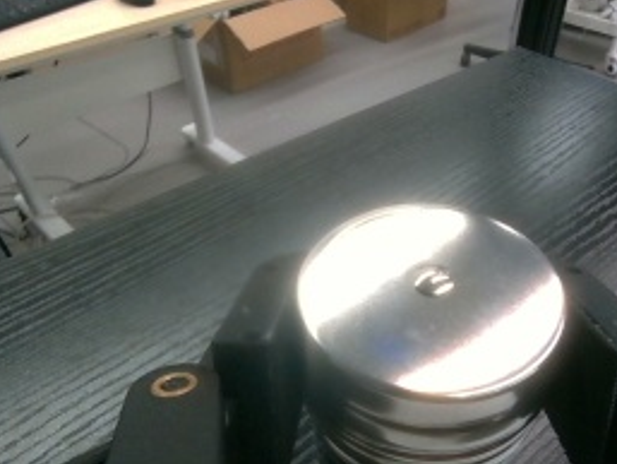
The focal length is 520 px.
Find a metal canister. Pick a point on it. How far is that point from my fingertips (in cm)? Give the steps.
Where the fingertips would meet: pixel (410, 311), depth ≈ 11.4 cm
Metal canister: pixel (430, 289), depth ≈ 6.7 cm
Ahead = object depth − fingertip depth = 6.7 − 11.4 = -4.7 cm
Right of the fingertips ≈ -0.1 cm
Down from the fingertips ≈ -0.6 cm
Total distance = √(ahead² + right² + down²) = √((-4.7)² + (-0.1)² + (-0.6)²) = 4.7 cm
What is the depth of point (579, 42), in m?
2.596
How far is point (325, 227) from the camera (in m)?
0.215
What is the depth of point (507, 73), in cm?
32.6
